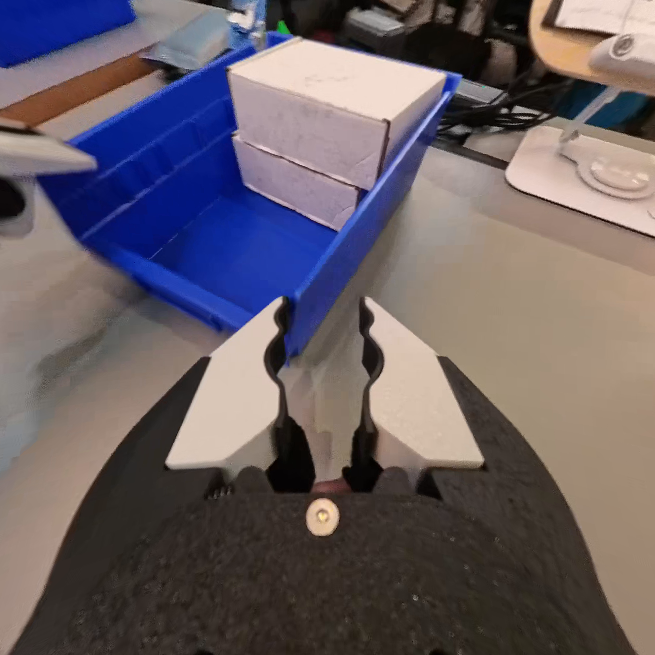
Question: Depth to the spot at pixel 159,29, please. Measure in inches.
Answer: 20.5 in

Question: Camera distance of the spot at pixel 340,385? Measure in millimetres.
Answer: 217 mm

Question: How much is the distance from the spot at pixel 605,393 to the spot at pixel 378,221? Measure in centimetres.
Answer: 22.4 cm

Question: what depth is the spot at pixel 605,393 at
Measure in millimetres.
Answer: 215 mm

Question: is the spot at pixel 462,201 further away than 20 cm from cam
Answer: Yes

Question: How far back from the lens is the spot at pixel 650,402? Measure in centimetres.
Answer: 21.2 cm

